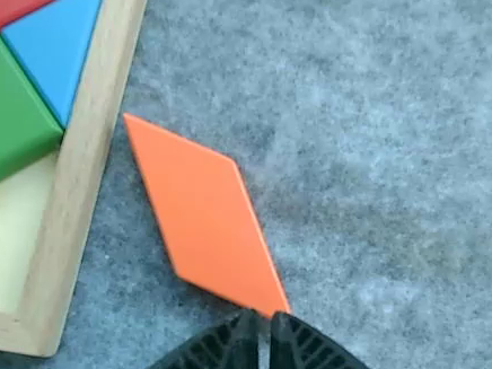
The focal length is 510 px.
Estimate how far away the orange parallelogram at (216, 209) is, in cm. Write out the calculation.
Actual size ≈ 2.5 cm
Edge pixels: (159, 230), (249, 197)
Size in pixels = √((249 − 159)² + (230 − 197)²) = 96 px
Distance from the camera = focal length × actual size / size in pixels = 510 × 2.5 / 96 = 13.3 cm
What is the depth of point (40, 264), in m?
0.134
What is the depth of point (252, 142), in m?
0.151
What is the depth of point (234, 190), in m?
0.137
